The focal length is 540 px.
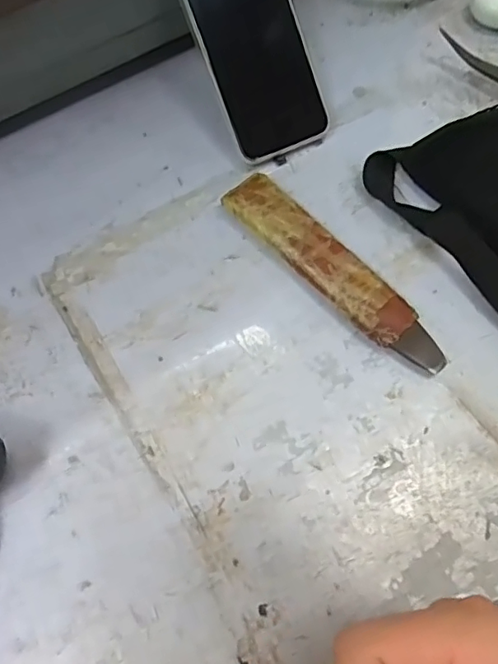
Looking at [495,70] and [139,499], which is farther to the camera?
[495,70]

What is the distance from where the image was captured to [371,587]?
0.302 meters

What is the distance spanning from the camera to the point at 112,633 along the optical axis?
299 mm

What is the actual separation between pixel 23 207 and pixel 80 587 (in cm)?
27.0

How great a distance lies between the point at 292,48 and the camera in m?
0.401

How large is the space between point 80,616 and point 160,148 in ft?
1.080

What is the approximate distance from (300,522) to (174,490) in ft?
0.255

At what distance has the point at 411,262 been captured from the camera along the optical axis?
0.379 metres

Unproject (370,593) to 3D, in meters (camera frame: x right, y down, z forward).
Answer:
(0.069, 0.148, 0.301)

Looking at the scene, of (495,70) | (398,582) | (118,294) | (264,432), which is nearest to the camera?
(398,582)

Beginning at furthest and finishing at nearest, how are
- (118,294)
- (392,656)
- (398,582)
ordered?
(118,294) → (398,582) → (392,656)

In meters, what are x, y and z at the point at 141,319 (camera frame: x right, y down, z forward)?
(-0.074, -0.008, 0.371)

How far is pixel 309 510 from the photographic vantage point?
0.320 meters

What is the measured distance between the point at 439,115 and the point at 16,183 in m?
0.336

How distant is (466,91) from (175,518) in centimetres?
39.4

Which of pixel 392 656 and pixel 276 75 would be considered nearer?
pixel 392 656

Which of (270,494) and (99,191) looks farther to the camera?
(99,191)

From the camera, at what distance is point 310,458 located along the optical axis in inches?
13.06

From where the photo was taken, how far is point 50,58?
401 millimetres

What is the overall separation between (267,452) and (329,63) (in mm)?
326

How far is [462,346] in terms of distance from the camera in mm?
355

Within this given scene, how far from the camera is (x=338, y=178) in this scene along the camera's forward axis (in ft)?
1.343

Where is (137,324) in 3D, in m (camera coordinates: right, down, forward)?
(-0.076, -0.005, 0.370)
